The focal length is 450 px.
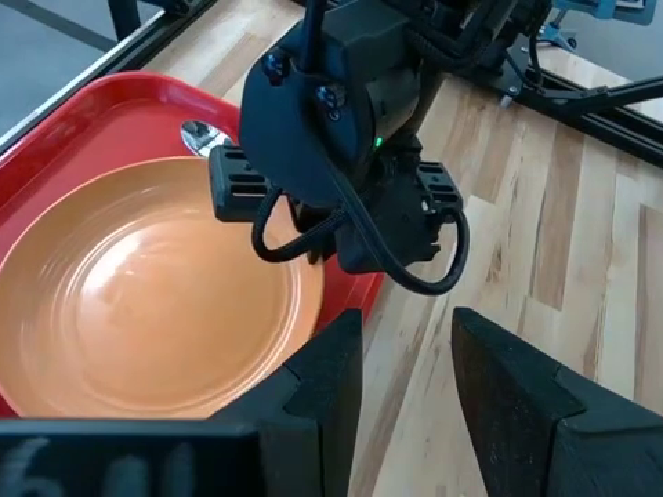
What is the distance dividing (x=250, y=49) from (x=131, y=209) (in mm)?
300

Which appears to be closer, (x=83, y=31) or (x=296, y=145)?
(x=296, y=145)

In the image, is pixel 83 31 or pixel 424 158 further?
pixel 83 31

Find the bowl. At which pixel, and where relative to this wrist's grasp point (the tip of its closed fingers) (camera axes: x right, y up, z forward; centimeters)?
[148,304], offset (-16.2, -2.4, 25.5)

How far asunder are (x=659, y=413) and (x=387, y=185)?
0.40 metres

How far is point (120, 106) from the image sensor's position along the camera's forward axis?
19.55 inches

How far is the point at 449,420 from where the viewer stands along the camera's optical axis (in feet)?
1.26

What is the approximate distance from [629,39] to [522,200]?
7.142ft

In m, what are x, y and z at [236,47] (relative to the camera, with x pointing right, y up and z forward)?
(-0.119, 0.256, 0.582)

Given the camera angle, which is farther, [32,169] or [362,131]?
[32,169]

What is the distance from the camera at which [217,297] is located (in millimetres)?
375

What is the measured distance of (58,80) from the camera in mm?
1665

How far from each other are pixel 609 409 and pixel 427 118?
1.842 feet

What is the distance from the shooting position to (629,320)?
46.7 cm

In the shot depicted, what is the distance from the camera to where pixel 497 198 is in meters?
0.53

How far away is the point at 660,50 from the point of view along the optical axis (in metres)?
2.06

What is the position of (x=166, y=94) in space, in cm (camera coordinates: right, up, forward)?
(-18.0, 16.9, 50.8)

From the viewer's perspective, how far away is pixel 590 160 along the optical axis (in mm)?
591
